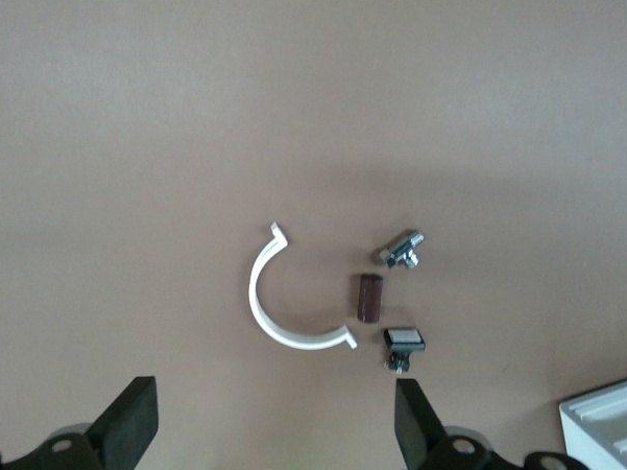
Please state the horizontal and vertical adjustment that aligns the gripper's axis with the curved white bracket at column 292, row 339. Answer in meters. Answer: left: 0.002 meters and down: 0.094 meters
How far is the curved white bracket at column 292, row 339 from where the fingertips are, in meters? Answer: 0.383 meters
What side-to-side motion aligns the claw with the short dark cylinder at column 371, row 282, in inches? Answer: right: 3.9 inches
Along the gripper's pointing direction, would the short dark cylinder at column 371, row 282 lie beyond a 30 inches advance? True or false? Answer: false
